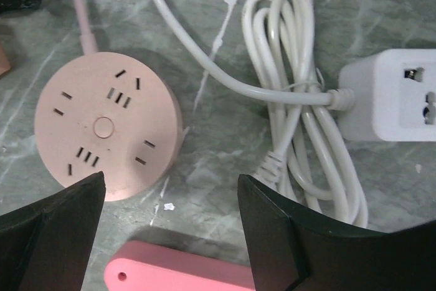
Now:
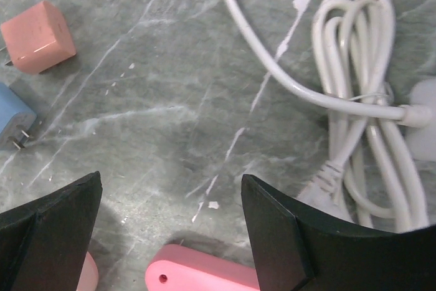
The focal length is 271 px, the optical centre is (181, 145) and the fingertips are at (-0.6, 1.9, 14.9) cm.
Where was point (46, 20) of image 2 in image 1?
out of view
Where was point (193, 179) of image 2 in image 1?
[146, 183]
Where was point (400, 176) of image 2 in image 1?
[335, 159]
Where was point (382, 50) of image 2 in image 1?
[306, 39]
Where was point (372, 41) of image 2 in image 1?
[298, 30]
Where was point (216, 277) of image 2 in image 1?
[180, 273]
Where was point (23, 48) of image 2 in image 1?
out of view
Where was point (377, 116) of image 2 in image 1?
[309, 103]
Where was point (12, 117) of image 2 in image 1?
out of view
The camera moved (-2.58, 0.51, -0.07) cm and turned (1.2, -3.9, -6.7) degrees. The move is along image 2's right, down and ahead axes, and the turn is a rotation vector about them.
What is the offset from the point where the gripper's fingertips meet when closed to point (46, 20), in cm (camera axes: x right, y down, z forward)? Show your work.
Same point in image 1: out of view, so can't triangulate
Estimated depth ≈ 20.3 cm
Right of the camera ≈ -10.3 cm
Down from the camera ≈ -9.5 cm
From the fingertips = (right, down, depth) − fingertips = (-10.3, -9.5, 20.3) − (-0.6, 1.9, 14.9) = (-9.7, -11.4, 5.4) cm
If I closed now, would that point be between the fingertips? no
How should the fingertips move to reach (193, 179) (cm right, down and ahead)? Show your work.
Same point in image 1: (146, 183)
Lens distortion: small
Corrected for the turn = (146, 183) rotated by (-1.2, 3.9, 6.7) degrees = (160, 185)
Parallax in x = 160 − 193 = -33 px
Pixels from centre = 160 − 181 = -21 px
Depth = (focal length × move right − pixels from centre × move ahead) ÷ parallax = (271 × (-2.58) − (-21) × (-0.07)) ÷ (-33) = (-699.18 − 1.47) ÷ (-33) = -700.65 ÷ (-33) = 21.2 cm
Right of the camera = (x − centre x) × depth ÷ focal length = (193 − 181) × 21.2 ÷ 271 = 0.9 cm
Down from the camera = (y − centre y) × depth ÷ focal length = (179 − 145) × 21.2 ÷ 271 = 2.7 cm
From the fingertips = (right, down, depth) − fingertips = (0.9, 2.7, 21.2) − (-0.6, 1.9, 14.9) = (1.5, 0.8, 6.3) cm
If I closed now, would that point be between the fingertips? no
